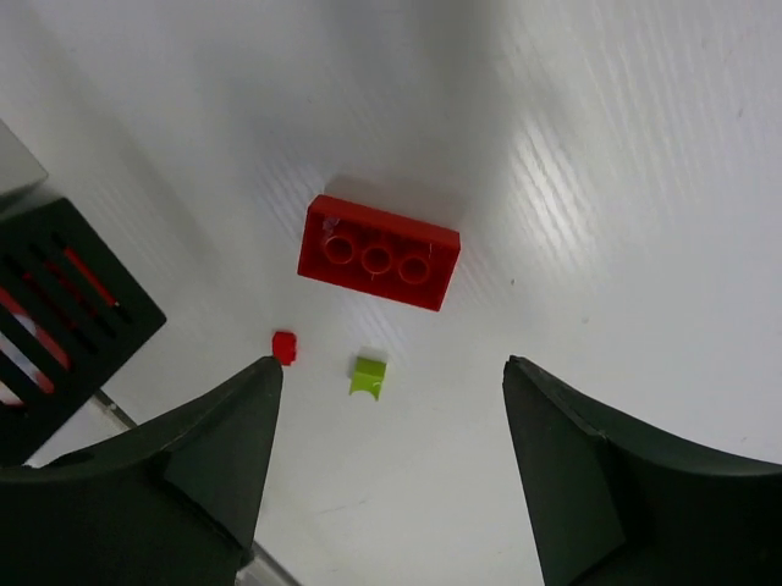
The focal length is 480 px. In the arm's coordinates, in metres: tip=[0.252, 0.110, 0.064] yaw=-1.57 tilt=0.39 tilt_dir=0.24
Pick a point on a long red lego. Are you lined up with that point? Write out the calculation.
Long red lego: at (364, 249)
Where the gripper would land: (406, 281)
Error right in the image ≈ -0.018 m
Error up in the image ≈ 0.011 m
Image right, in the arm's axes = (cos(yaw), sin(yaw)) = (cos(-1.57), sin(-1.57)) = (0.001, -1.000)
Image up, in the arm's axes = (-sin(yaw), cos(yaw)) = (1.000, 0.001)
Move = error right × image right + error up × image up = -0.018 × (0.001, -1.000) + 0.011 × (1.000, 0.001) = (0.011, 0.018) m
Target = tip + move = (0.252, 0.110) + (0.011, 0.018) = (0.263, 0.128) m
Distance to move = √(0.011² + 0.018²) = 0.021 m
Lined up (within 0.02 m)? 0.021 ≥ 0.02, so no
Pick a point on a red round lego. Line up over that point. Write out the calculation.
Red round lego: at (284, 341)
Where the gripper would land: (406, 281)
Error right in the image ≈ -0.064 m
Error up in the image ≈ -0.044 m
Image right, in the arm's axes = (cos(yaw), sin(yaw)) = (cos(-1.57), sin(-1.57)) = (0.001, -1.000)
Image up, in the arm's axes = (-sin(yaw), cos(yaw)) = (1.000, 0.001)
Move = error right × image right + error up × image up = -0.064 × (0.001, -1.000) + (-0.044) × (1.000, 0.001) = (-0.044, 0.064) m
Target = tip + move = (0.252, 0.110) + (-0.044, 0.064) = (0.208, 0.174) m
Distance to move = √((-0.044)² + 0.064²) = 0.078 m
Lined up before the move (within 0.02 m)? 0.078 ≥ 0.02, so no
